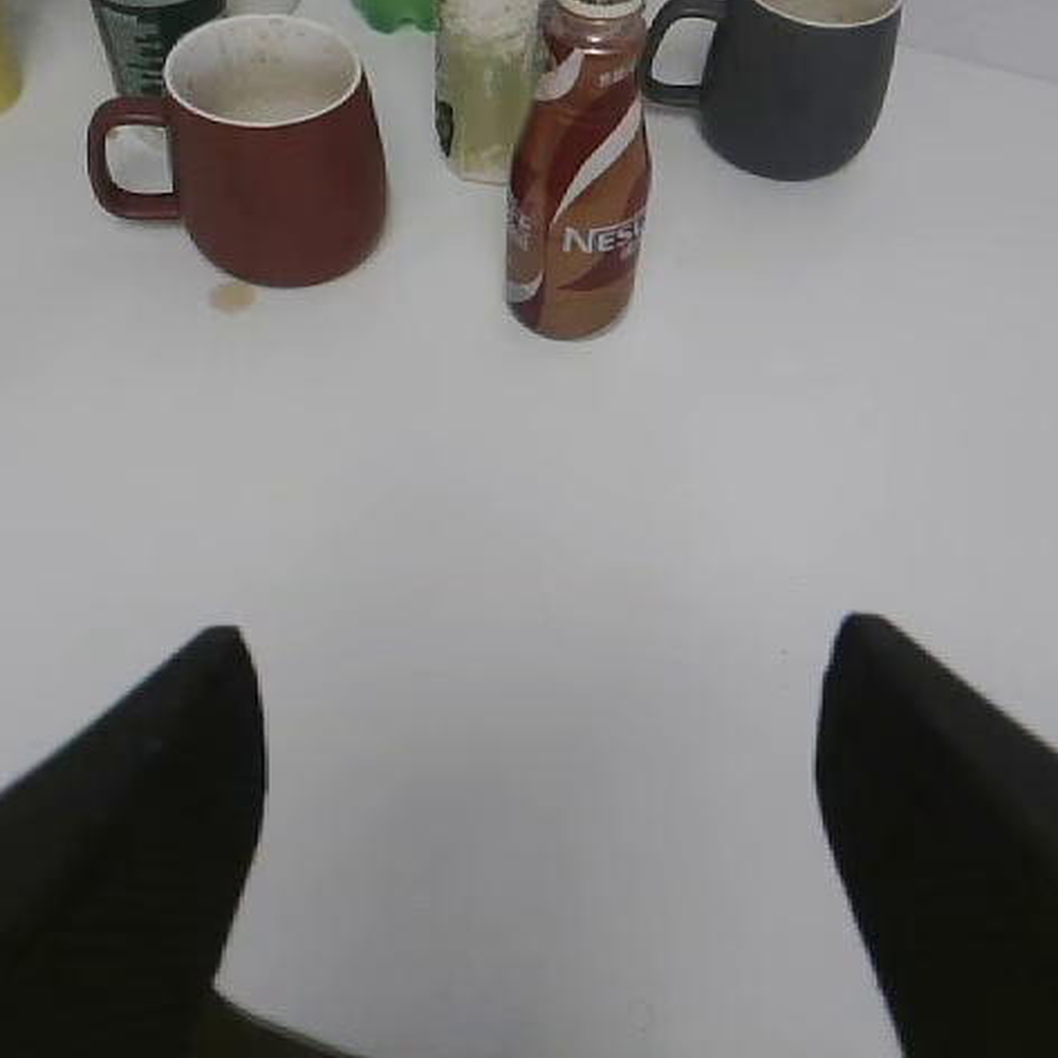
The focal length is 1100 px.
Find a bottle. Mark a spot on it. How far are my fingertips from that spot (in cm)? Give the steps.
Where the fingertips would meet: at (550, 710), depth ≈ 12.1 cm
Bottle: at (583, 155), depth ≈ 40.8 cm
Ahead = object depth − fingertip depth = 40.8 − 12.1 = 28.7 cm
Right of the fingertips ≈ 1.0 cm
Down from the fingertips ≈ -14.5 cm
Total distance = √(ahead² + right² + down²) = √(28.7² + 1.0² + (-14.5)²) = 32.2 cm
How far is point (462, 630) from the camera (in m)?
0.38
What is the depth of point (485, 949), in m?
0.32
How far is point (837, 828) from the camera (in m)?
0.12
